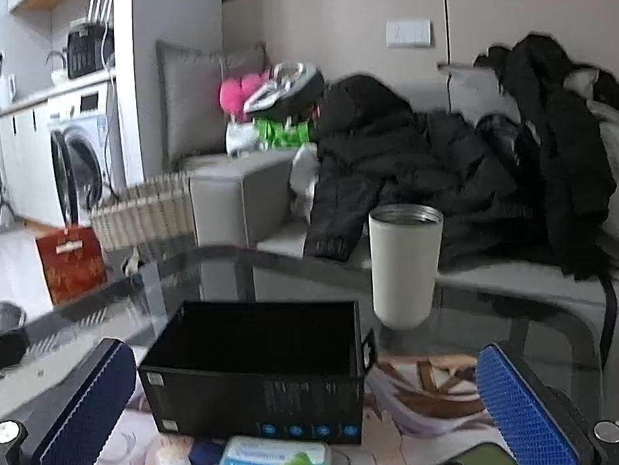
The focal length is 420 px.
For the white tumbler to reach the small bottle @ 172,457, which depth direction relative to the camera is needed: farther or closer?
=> closer
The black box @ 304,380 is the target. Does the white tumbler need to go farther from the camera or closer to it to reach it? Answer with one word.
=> closer
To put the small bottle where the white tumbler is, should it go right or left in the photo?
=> right
